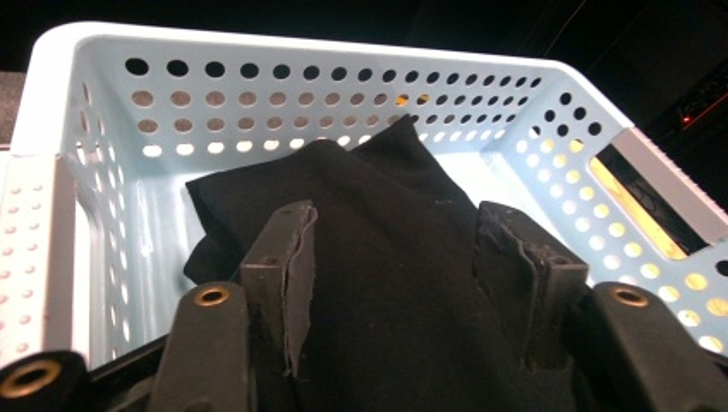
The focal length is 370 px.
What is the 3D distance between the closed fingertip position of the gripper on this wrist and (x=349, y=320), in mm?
64

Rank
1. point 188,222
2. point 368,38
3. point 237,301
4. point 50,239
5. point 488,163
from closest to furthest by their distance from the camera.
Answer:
1. point 237,301
2. point 50,239
3. point 188,222
4. point 488,163
5. point 368,38

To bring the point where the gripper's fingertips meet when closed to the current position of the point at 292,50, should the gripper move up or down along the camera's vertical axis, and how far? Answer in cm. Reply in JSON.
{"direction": "up", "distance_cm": 7.8}

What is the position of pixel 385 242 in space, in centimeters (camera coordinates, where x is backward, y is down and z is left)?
(-19.5, 1.9, -1.2)

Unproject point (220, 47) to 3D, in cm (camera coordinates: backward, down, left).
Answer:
(-15.7, -6.7, 6.0)

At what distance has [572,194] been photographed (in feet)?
0.86

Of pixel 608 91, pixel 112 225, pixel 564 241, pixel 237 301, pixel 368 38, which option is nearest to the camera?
pixel 237 301

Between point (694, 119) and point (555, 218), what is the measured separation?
68.91 inches

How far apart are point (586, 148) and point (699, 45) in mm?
1122

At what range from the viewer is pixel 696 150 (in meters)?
1.49

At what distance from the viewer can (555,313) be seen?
7.7 cm

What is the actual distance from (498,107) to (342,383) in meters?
0.21

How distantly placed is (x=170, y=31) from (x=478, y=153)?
22.8 centimetres

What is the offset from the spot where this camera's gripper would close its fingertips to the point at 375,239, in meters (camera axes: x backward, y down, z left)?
(-0.082, 0.011, 0.003)

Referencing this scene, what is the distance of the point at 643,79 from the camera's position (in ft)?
3.60

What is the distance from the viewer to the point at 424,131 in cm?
25.5

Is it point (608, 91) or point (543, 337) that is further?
point (608, 91)

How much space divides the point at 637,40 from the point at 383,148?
1.18 m

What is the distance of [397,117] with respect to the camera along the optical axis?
0.765 feet

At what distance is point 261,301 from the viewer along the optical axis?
72 millimetres

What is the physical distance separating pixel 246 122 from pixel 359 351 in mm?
127

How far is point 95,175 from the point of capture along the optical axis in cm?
13.4

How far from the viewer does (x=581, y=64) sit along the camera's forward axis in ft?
3.71

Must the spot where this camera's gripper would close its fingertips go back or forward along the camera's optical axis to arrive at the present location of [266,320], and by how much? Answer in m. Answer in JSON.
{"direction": "back", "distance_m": 0.040}

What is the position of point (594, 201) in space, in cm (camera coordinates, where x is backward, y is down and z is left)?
(-24.9, -0.3, -15.6)

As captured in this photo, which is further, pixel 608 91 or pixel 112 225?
pixel 608 91

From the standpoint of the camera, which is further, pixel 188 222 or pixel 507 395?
pixel 188 222
